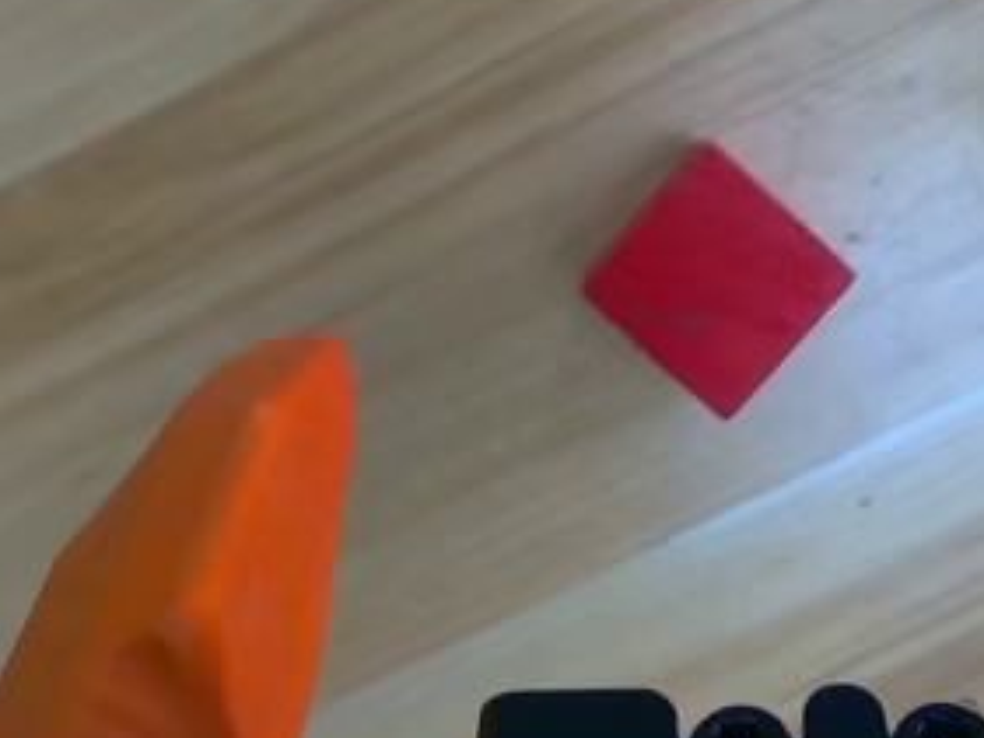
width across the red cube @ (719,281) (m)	0.039
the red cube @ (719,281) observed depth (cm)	27.1
